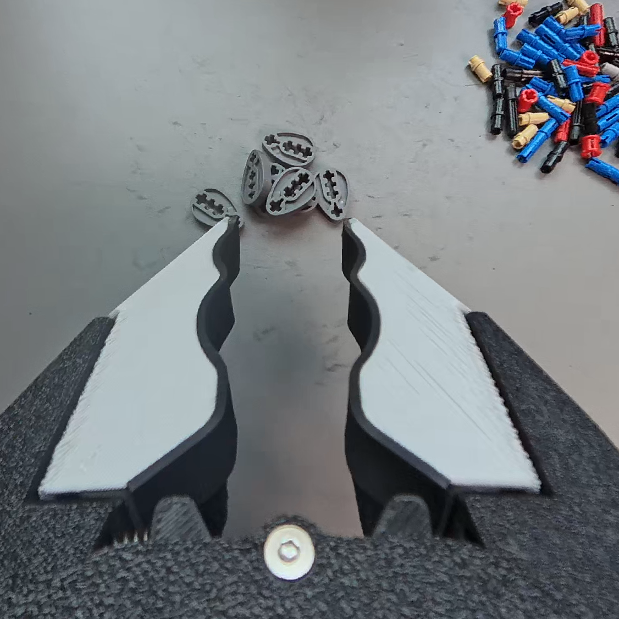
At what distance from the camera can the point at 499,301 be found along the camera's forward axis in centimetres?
18.0

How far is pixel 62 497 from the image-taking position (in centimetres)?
6.3

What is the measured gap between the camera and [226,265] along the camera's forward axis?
4.81 inches

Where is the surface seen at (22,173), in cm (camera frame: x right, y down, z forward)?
(-11.8, -5.7, 17.2)

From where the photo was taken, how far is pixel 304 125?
0.186 meters

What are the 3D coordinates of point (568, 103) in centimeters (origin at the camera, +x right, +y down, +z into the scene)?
(11.4, -9.2, 19.1)

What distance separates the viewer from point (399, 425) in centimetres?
7.4

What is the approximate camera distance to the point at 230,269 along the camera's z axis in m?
0.127

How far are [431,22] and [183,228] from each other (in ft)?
0.498

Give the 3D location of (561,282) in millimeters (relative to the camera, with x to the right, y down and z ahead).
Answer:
(101, -13, 183)

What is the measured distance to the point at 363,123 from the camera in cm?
18.8

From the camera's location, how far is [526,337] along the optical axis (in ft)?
0.584

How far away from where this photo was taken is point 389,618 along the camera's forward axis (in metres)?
0.050
